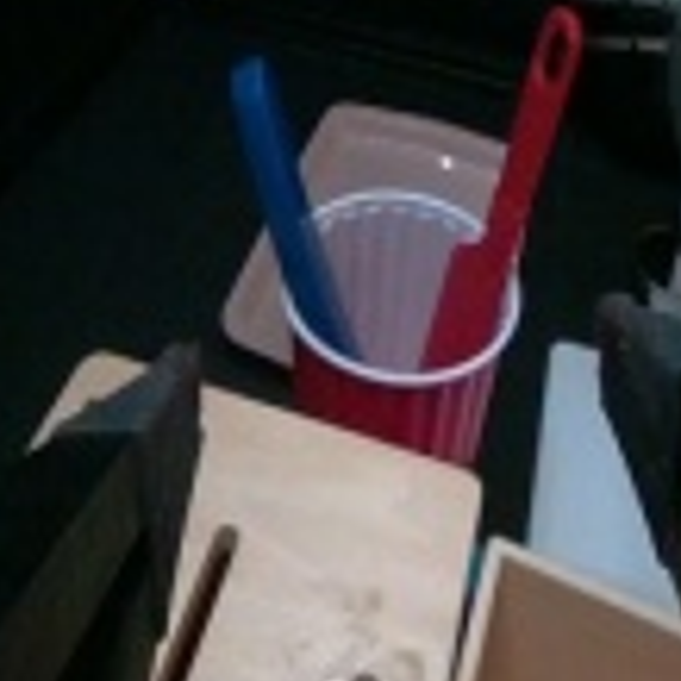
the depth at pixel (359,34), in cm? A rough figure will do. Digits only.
76
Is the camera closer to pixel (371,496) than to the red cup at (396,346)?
Yes
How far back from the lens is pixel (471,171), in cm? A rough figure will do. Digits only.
66
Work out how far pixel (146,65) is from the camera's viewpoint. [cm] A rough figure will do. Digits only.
72
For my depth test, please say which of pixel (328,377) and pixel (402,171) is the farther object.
pixel (402,171)
